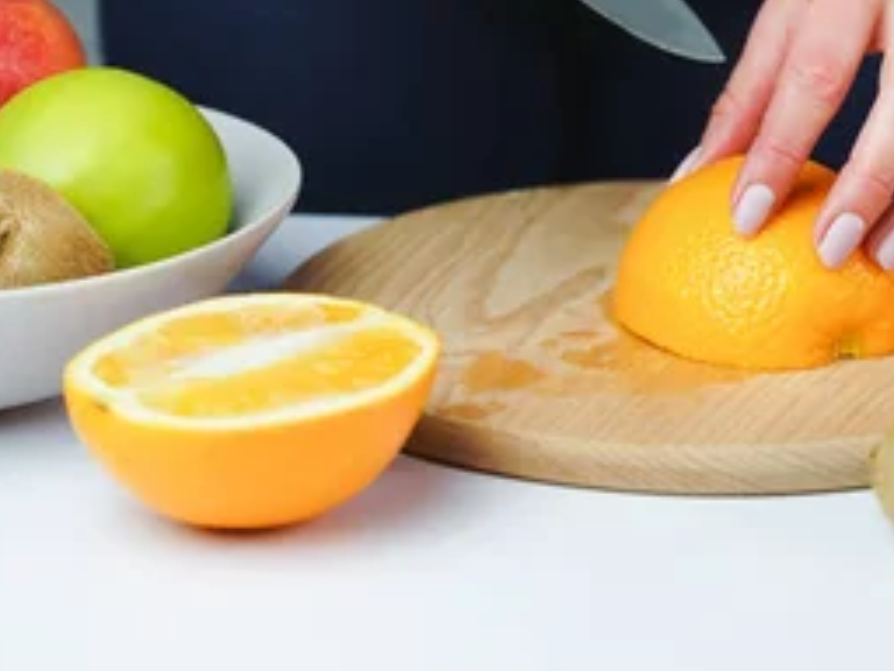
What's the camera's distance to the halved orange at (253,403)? The halved orange at (253,403) sits about 38.3 inches away.
